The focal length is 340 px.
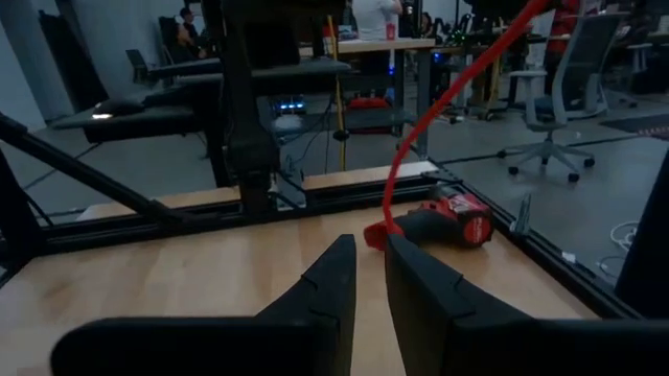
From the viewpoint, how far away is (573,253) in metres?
1.679

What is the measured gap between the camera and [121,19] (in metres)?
4.641

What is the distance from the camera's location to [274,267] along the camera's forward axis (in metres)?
0.468

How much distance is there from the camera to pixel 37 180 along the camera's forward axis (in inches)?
117.22

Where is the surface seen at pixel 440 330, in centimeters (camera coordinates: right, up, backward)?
(1.8, -2.5, -6.1)

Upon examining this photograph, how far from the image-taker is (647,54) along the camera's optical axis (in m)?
3.741

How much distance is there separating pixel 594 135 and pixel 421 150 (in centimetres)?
190.0

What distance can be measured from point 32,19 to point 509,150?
6036mm

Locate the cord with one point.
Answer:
[450,94]

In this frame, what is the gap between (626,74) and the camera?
3880 millimetres

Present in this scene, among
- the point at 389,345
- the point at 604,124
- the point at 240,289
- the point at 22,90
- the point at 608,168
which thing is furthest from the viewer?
the point at 22,90

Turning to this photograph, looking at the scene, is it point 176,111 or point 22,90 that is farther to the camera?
point 22,90

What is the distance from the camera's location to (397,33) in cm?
244.8

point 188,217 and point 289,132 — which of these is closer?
point 188,217

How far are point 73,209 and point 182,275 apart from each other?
8.693 ft

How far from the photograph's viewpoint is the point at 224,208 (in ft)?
1.983

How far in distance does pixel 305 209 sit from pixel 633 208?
2.333 meters

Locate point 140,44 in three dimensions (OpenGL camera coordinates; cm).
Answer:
(-281.8, 207.8, -480.7)
